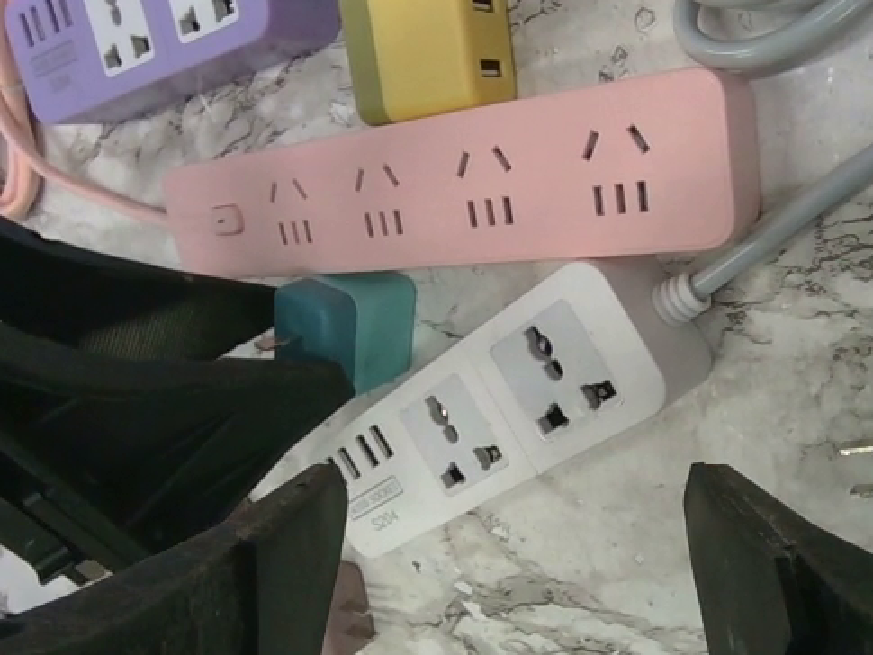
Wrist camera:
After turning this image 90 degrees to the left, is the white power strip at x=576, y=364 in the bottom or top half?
Top
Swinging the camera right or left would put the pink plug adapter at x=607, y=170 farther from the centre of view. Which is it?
Left
